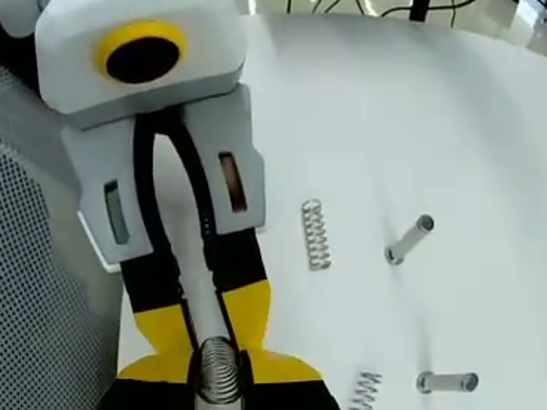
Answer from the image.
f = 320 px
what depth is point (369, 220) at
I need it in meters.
0.248 m.
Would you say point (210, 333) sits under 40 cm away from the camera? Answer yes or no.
Yes.
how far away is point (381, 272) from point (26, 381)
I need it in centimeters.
26.8 cm.
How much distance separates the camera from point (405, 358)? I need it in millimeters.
194 mm.
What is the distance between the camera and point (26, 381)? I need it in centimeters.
13.6 cm.
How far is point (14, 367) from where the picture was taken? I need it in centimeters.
13.1 cm.
